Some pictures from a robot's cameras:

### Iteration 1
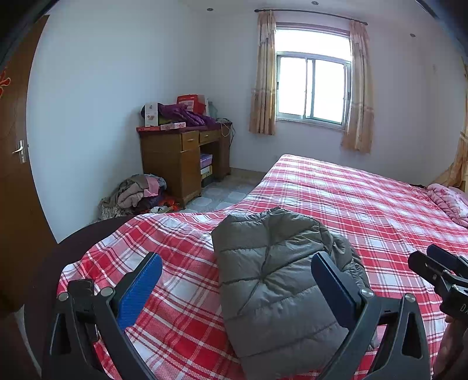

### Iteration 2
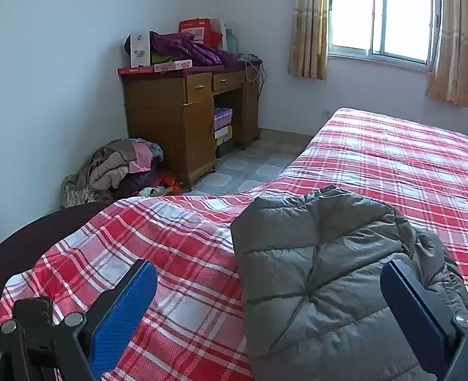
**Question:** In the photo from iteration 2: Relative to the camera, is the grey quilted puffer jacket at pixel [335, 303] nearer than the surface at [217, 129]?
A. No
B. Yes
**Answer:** B

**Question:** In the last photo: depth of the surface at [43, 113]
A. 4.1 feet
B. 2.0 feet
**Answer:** A

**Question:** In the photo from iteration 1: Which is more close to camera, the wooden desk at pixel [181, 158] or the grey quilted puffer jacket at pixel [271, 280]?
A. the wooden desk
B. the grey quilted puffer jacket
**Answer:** B

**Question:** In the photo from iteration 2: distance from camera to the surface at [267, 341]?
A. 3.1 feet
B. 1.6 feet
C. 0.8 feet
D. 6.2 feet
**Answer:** C

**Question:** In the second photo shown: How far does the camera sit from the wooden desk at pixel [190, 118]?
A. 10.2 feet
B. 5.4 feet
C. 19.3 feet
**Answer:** B

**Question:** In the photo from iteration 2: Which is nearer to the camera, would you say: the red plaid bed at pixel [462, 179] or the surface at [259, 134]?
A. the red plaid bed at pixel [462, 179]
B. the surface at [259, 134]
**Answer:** A

